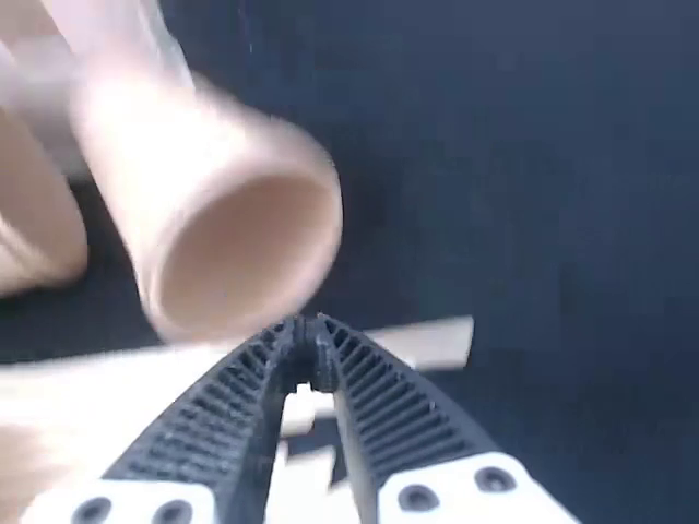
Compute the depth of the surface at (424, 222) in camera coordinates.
From the lens, the surface at (424, 222) is about 21.7 centimetres away.
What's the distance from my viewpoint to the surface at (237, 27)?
The camera sees the surface at (237, 27) at a depth of 28.1 centimetres.
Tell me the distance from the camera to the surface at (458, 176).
Relative to the camera, the surface at (458, 176) sits at a depth of 23.0 centimetres.
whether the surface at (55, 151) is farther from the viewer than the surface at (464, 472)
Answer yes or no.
yes
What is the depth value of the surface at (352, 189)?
The camera depth at the surface at (352, 189) is 22.6 centimetres.
